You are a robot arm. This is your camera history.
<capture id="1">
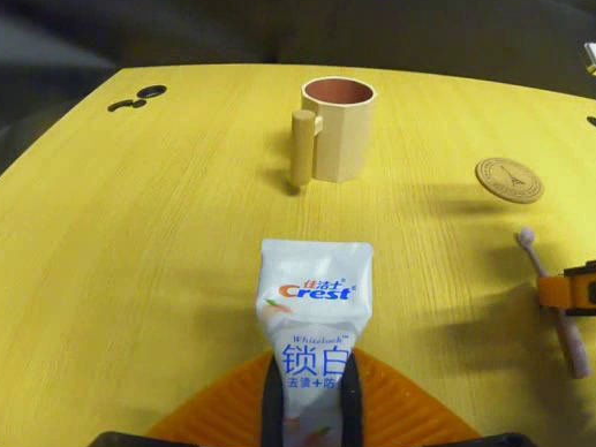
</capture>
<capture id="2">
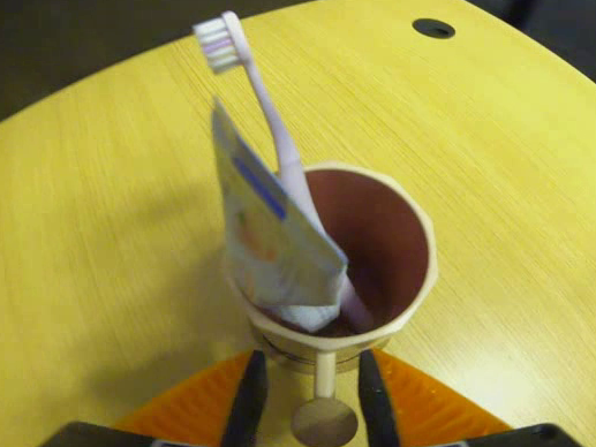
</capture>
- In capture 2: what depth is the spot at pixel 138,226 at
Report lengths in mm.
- It's about 250 millimeters away.
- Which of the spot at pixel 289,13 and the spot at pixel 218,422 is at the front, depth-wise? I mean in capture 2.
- The spot at pixel 218,422 is nearer the lens.
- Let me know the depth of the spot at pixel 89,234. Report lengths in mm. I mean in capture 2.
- Roughly 246 millimeters.
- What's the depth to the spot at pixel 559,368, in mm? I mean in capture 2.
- I'd estimate 186 millimeters.
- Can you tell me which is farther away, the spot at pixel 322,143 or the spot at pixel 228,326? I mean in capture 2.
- The farther one is the spot at pixel 322,143.
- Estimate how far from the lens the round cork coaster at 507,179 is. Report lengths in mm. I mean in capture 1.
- Roughly 391 millimeters from the viewpoint.
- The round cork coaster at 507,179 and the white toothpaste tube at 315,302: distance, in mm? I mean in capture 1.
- Somewhere around 362 millimeters.
